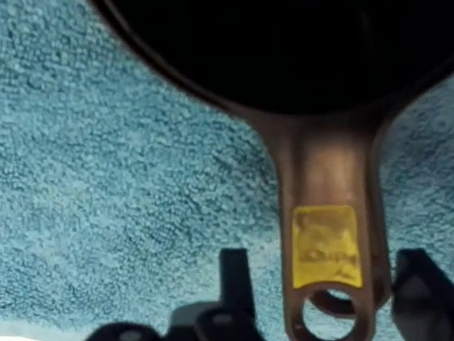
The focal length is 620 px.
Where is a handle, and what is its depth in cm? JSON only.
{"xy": [322, 149], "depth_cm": 14.0}
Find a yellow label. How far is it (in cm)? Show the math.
Position in the image: (326, 260)
Opposite edges: (325, 205), (327, 281)
Size in pixels = √((327 − 325)² + (281 − 205)²) = 76 px
Physical size ≈ 1.8 cm
Depth = focal length × physical size / size in pixels = 620 × 1.8 / 76 = 14.7 cm
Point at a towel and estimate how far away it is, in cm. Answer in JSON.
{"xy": [64, 184], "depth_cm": 19.8}
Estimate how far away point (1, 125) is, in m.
0.186
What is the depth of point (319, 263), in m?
0.150
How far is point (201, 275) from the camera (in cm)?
21.8
